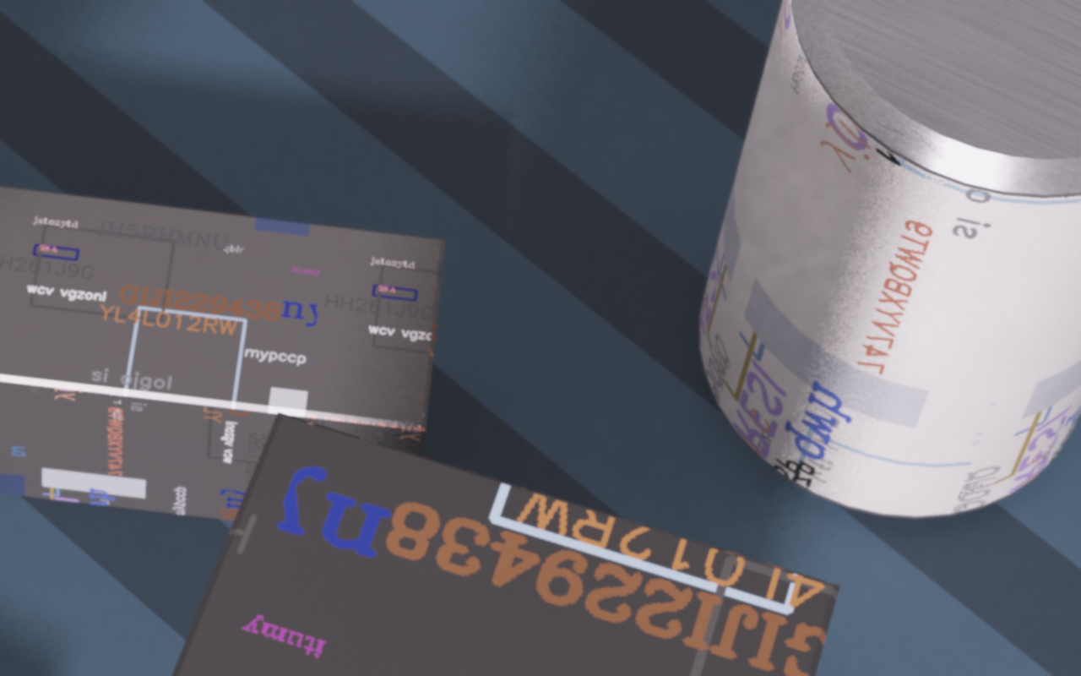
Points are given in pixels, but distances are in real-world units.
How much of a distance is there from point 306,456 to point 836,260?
0.641 ft

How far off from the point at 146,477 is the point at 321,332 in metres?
0.042

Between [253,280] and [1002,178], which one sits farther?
[253,280]

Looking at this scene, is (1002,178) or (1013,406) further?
(1013,406)

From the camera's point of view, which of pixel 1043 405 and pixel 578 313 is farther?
pixel 578 313

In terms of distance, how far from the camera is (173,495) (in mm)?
612

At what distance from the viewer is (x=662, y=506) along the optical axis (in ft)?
2.067

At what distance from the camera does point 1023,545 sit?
0.634 metres

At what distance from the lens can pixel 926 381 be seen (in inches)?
23.29

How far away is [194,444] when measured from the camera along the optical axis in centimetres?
59.7

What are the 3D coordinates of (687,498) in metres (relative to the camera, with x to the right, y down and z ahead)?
(0.027, 0.030, 0.631)

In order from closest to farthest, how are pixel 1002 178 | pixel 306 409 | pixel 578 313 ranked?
pixel 1002 178
pixel 306 409
pixel 578 313

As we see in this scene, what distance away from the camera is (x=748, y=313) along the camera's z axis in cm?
61.1

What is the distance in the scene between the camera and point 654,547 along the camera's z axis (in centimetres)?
39.8

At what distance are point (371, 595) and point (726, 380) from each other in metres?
0.247

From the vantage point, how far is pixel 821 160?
56.4 centimetres

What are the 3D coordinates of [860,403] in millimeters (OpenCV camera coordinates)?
(56, 12, 602)

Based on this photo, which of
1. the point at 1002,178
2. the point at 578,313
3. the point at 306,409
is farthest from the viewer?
the point at 578,313

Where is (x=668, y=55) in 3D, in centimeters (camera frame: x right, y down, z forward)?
(2.6, -5.7, 68.8)

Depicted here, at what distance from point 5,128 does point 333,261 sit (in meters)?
0.091

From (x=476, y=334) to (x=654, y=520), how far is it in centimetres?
5.1

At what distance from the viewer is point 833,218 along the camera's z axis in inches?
22.43

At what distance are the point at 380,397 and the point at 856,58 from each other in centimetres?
10.3
